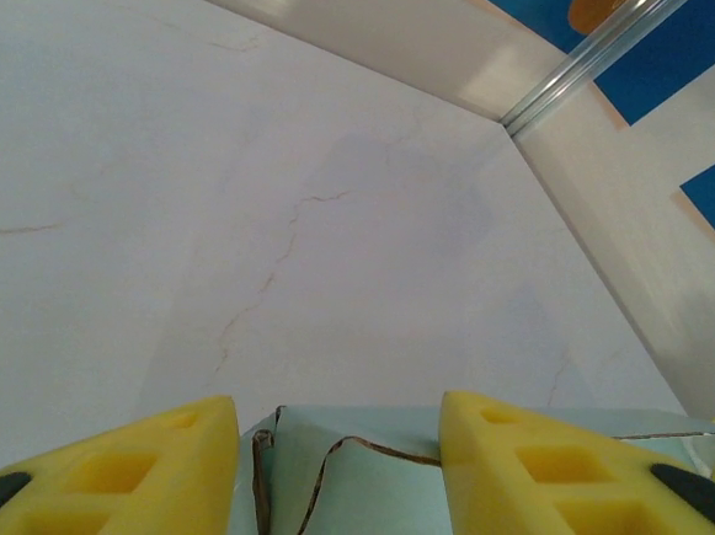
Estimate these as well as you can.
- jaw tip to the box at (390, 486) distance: 0.7 inches
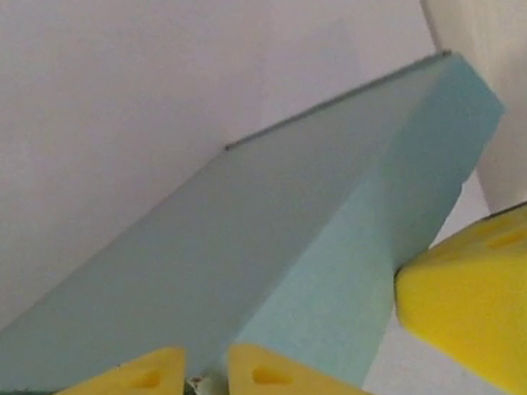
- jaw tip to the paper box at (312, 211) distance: 2.6 inches
